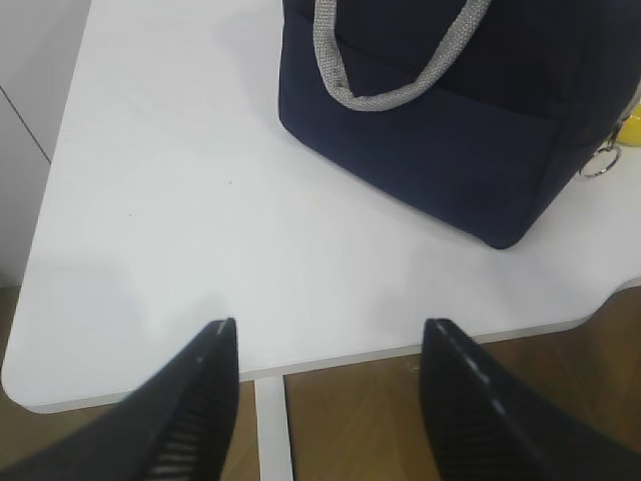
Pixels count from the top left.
Query: Estimate the camera's range to the surface at <422, 162>. (Unit: meters) Leave out the unit.
Result: 0.339
Query: The surface at <63, 259> is how far from the camera (meters)? Leave out the unit.
Result: 0.363
Query: Find the real distance, not the image one, between the surface at <471, 416> and the surface at <209, 190>. (Unit: meters) Leave out the unit.
Result: 0.340
Query: Report the depth value at the surface at <165, 319>. (Unit: meters) Leave out the unit.
Result: 0.332
